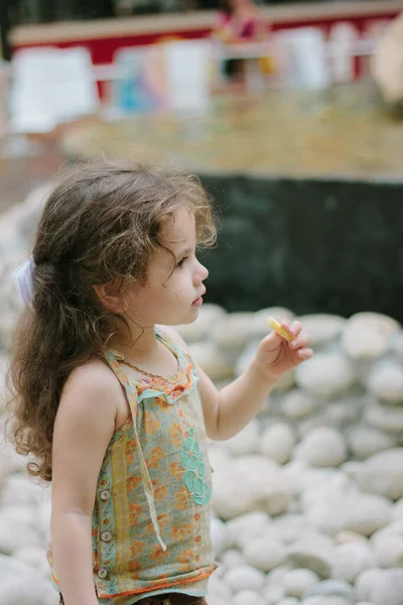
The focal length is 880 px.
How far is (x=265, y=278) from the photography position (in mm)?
2770

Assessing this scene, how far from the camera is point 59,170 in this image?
1.19 m

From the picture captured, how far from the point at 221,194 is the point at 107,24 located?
4.97 metres

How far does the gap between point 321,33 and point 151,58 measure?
9.85ft

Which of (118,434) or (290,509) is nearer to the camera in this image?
(118,434)

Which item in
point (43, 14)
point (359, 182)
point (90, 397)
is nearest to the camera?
point (90, 397)

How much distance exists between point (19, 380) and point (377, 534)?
0.89 meters

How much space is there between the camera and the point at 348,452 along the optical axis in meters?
2.04

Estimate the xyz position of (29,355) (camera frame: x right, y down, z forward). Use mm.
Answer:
(-205, 63, 1053)

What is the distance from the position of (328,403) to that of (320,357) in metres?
0.13

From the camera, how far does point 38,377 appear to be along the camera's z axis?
1041 millimetres

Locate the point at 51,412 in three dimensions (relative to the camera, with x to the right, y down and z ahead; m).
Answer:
(-0.17, 0.13, 1.03)

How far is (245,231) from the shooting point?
2723 mm

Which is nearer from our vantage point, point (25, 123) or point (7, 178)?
point (7, 178)

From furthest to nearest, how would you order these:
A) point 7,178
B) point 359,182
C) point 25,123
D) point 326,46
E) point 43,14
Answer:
point 43,14 → point 326,46 → point 25,123 → point 7,178 → point 359,182

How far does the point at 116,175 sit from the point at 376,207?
1.47 meters

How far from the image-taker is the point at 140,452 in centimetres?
102

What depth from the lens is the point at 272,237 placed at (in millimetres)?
2668

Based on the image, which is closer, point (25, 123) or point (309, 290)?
point (309, 290)

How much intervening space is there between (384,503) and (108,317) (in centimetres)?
95

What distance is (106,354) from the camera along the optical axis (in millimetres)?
1023

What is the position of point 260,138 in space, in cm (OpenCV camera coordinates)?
(22, -62, 332)

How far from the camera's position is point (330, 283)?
8.43 ft
